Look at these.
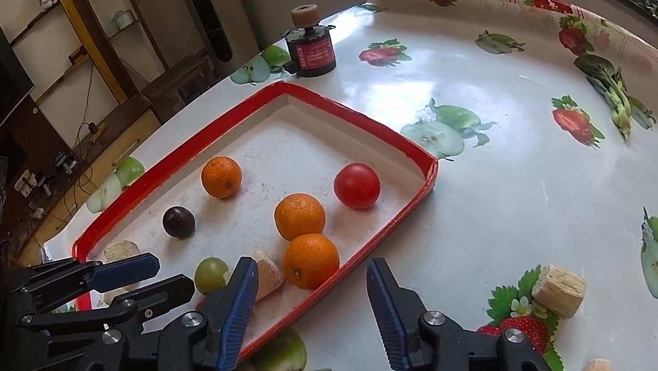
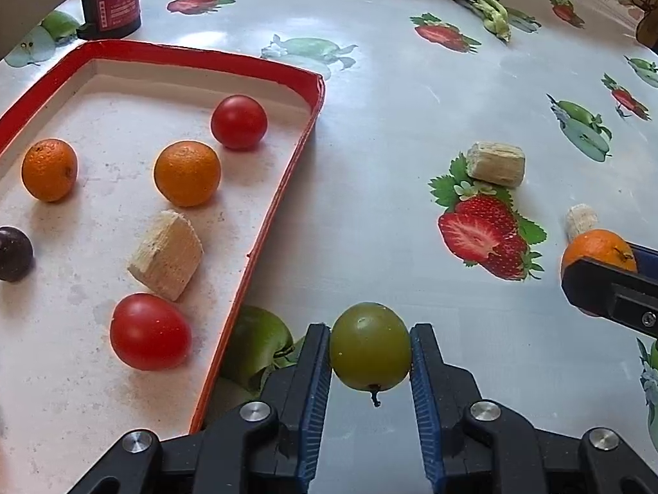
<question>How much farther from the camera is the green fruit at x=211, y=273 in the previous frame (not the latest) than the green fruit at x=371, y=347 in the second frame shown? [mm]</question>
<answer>68 millimetres</answer>
